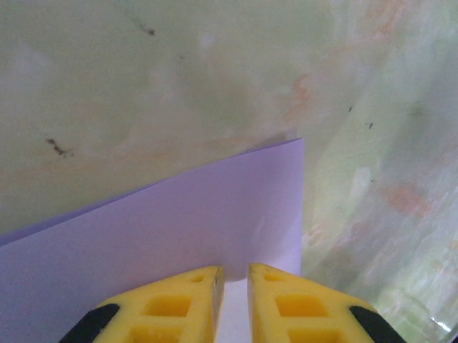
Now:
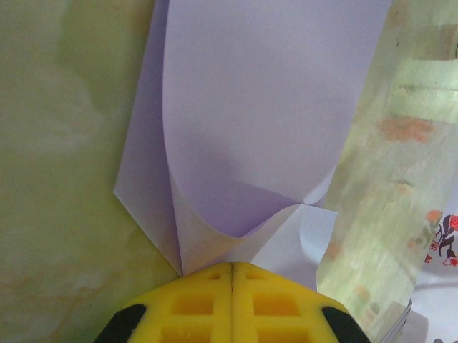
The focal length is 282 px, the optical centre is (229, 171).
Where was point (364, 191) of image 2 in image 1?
[369, 262]
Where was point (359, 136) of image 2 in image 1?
[334, 241]
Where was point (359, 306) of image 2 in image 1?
[411, 325]
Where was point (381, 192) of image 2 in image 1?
[406, 240]
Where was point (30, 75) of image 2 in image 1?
out of view
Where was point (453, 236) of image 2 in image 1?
out of view
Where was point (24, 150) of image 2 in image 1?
out of view
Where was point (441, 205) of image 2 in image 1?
out of view
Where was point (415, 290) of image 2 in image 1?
out of view
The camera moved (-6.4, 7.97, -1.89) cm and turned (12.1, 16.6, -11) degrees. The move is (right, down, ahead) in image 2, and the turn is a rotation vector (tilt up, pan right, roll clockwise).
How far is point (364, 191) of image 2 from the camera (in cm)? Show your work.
In image 1: (369, 262)
Lens distortion: small
Corrected for the turn = (369, 262) rotated by (-12.1, -16.6, 11) degrees = (262, 340)
Disparity in y = 340 − 191 = 149 px
Pixels from centre = 340 − 171 = 169 px
Depth = (focal length × move down − pixels from centre × move ahead) ÷ disparity = (282 × 7.97 − 169 × (-1.89)) ÷ 149 = (2247.54 − (-319.41)) ÷ 149 = 2566.95 ÷ 149 = 17.2 cm
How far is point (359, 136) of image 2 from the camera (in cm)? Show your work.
In image 1: (334, 241)
Lens distortion: small
Corrected for the turn = (334, 241) rotated by (-12.1, -16.6, 11) degrees = (232, 315)
Disparity in y = 315 − 136 = 179 px
Pixels from centre = 315 − 171 = 144 px
Depth = (focal length × move down − pixels from centre × move ahead) ÷ disparity = (282 × 7.97 − 144 × (-1.89)) ÷ 179 = (2247.54 − (-272.16)) ÷ 179 = 2519.7 ÷ 179 = 14.1 cm
